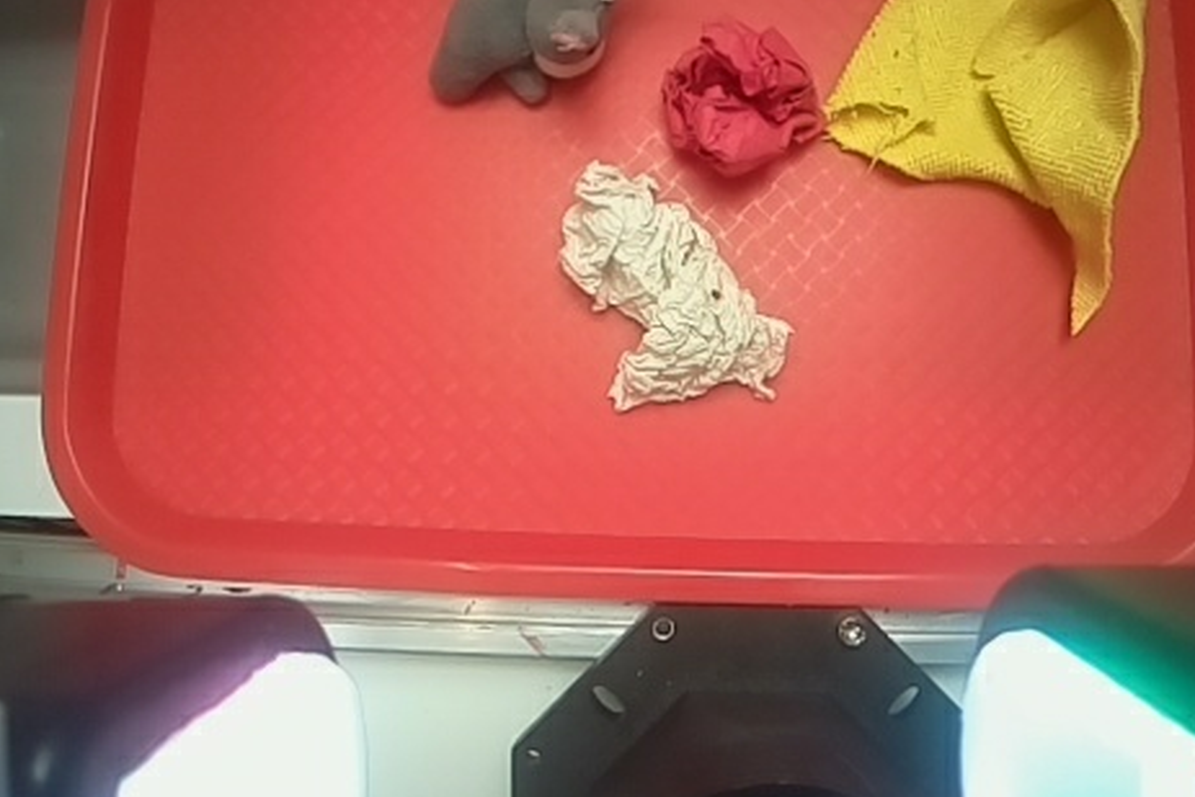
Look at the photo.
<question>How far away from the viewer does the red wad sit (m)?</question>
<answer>0.271</answer>
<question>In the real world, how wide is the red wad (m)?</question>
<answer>0.050</answer>
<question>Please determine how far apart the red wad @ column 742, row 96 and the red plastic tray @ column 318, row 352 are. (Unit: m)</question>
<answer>0.168</answer>
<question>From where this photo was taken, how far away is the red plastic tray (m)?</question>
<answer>0.296</answer>
